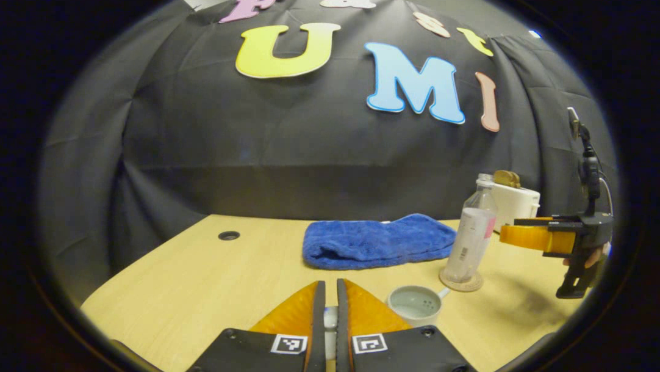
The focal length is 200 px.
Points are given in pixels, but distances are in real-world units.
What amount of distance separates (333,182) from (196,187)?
45.9 cm

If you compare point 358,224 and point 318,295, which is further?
point 358,224

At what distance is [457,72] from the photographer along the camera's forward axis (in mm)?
541

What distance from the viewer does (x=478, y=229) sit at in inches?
9.17

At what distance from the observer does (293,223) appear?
1.918 ft

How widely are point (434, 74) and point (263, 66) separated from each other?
0.60 m

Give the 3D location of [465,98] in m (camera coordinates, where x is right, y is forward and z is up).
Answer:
(0.534, 0.560, 0.404)

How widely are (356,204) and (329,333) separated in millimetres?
544

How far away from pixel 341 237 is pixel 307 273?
0.12 metres

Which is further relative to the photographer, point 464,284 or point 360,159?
point 360,159

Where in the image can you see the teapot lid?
(329, 319)

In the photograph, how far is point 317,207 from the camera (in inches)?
23.68

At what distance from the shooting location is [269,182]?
1.890 ft

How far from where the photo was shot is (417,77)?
54.7 centimetres

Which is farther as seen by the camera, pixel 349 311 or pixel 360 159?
pixel 360 159

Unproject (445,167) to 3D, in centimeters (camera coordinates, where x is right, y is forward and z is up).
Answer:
(40.8, 60.2, 8.2)

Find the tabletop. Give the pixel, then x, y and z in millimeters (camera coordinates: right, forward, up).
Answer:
[207,277], at (-227, 269, -187)

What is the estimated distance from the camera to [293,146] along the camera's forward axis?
22.12 inches

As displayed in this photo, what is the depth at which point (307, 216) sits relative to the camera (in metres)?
0.61
